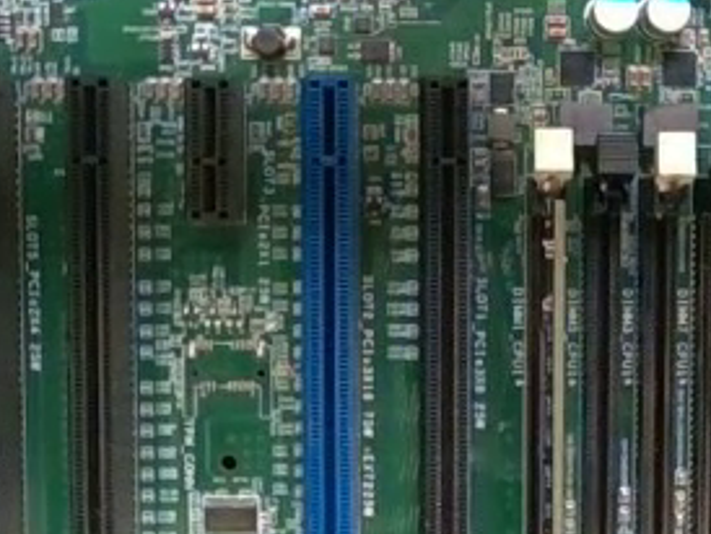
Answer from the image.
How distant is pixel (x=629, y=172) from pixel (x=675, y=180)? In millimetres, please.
8 mm
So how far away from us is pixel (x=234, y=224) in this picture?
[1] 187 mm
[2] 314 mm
1
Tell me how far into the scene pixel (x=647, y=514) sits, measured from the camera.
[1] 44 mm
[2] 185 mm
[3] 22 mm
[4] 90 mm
2
